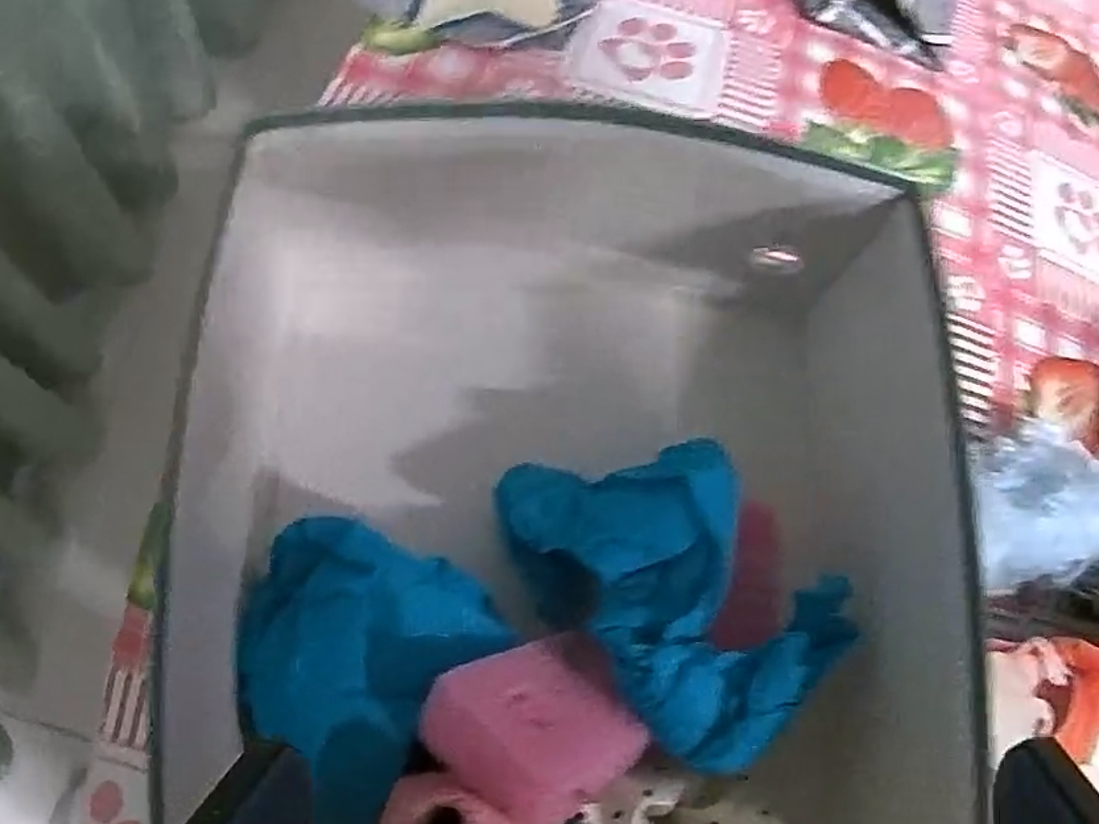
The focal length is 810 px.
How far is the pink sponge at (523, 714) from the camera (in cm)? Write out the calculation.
Actual span ~ 4.7 cm
Opposite edges: (478, 659), (592, 798)
Apparent span = sqrt((592 - 478)**2 + (798 - 659)**2) = 180 px
Depth = focal length * actual span / apparent span = 810 * 4.7 / 180 = 21.1 cm
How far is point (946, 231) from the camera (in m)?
0.350
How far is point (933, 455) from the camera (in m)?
0.222
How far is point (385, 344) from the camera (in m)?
0.276
